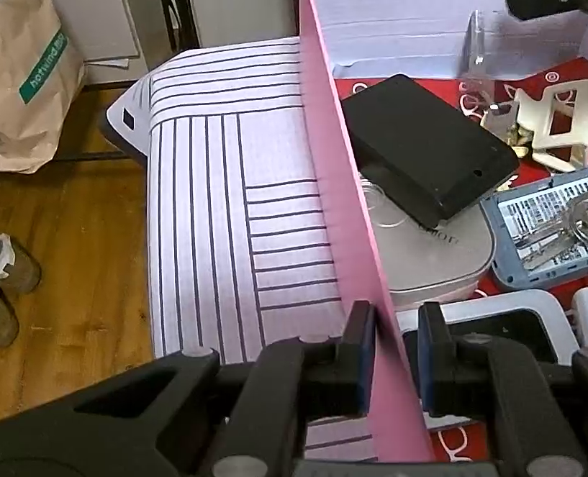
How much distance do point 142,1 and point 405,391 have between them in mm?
1250

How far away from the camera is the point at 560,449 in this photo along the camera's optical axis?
0.199 feet

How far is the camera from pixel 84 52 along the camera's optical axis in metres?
1.208

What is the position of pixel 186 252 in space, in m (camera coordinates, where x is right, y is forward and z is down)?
(-0.058, 0.286, 0.008)

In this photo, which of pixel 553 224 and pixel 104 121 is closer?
pixel 553 224

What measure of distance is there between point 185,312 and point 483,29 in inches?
9.61

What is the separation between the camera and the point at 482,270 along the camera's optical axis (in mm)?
239

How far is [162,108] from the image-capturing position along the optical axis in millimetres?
345

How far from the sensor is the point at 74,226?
1118mm

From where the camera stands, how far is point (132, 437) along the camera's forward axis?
69 millimetres

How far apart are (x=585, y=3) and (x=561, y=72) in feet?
0.518

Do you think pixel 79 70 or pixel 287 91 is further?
pixel 79 70

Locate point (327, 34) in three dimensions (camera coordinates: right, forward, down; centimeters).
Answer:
(1.7, 30.8, -12.3)

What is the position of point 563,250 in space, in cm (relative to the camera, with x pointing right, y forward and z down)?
(13.5, 24.8, 0.8)

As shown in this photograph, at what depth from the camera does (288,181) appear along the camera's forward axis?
1.002ft

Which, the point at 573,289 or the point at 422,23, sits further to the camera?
the point at 422,23

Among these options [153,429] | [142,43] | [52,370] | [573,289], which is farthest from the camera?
[142,43]

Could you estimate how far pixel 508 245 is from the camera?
10.01 inches

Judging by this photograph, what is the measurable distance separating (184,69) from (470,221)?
0.229 meters

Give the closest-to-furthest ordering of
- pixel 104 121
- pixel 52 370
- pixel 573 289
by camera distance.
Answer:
pixel 573 289 → pixel 104 121 → pixel 52 370

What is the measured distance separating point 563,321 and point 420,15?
0.196 metres

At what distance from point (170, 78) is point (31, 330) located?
0.840m

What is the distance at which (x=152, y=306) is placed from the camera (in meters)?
0.274
